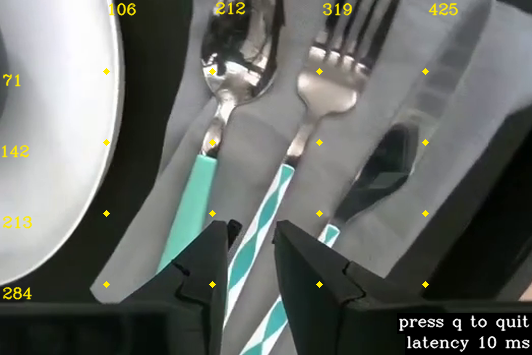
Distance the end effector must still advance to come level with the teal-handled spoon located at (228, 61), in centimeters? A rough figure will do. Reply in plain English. Estimated 7 cm.
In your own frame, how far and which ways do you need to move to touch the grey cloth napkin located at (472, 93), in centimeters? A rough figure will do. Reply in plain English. That's 9 cm to the right, 4 cm up and 4 cm forward.
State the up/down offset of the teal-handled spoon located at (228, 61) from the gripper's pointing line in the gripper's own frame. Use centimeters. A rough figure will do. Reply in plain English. Looks like 5 cm up.
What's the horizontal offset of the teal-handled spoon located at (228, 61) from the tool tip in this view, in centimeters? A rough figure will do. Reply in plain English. For the teal-handled spoon located at (228, 61): 1 cm to the left.
